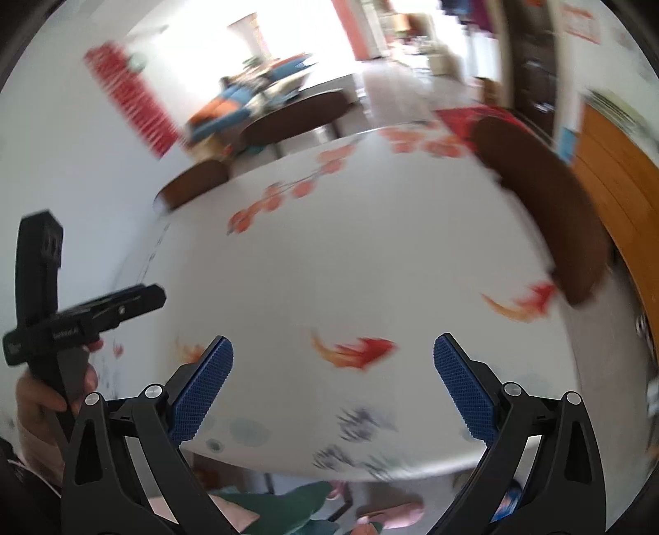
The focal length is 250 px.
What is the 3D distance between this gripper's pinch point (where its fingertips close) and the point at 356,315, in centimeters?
23.7

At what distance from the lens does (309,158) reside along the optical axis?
681 mm

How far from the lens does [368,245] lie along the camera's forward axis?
0.43 meters

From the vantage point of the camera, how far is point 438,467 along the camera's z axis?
208 mm

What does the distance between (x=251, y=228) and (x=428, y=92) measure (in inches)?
121.75

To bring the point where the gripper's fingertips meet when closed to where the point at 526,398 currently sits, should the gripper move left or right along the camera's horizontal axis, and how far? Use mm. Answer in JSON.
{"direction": "right", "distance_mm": 64}

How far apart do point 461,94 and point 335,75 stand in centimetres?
154.2

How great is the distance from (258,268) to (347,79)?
2944 mm

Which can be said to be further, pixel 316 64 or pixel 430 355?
pixel 316 64

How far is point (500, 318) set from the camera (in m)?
0.28

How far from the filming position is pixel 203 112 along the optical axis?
2649mm

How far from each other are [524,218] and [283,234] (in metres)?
0.47

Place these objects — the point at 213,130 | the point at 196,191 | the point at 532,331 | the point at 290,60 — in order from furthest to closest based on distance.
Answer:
the point at 290,60 → the point at 213,130 → the point at 196,191 → the point at 532,331

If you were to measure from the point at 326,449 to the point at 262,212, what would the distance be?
0.52 metres

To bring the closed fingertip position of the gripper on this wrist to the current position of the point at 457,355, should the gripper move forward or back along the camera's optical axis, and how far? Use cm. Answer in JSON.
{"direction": "back", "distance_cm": 3.7}

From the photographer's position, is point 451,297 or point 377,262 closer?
point 451,297

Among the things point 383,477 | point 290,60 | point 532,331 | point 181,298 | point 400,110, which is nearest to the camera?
point 383,477

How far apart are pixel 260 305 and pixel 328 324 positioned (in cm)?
13.7

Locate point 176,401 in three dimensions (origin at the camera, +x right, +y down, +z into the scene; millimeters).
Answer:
(-53, 45, 65)

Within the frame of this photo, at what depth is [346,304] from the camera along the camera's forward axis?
1.242ft

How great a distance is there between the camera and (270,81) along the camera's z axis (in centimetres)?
370.9

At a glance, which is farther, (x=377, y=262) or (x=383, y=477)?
(x=377, y=262)

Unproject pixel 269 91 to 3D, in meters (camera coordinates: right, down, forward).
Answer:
(-0.968, -2.740, 3.126)

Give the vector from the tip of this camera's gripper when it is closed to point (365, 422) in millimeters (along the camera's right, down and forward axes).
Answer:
(40, 155, 143)

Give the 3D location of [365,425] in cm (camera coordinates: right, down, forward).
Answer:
(4.1, 19.4, 27.0)

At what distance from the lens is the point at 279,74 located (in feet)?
12.05

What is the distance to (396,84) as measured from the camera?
113.01 inches
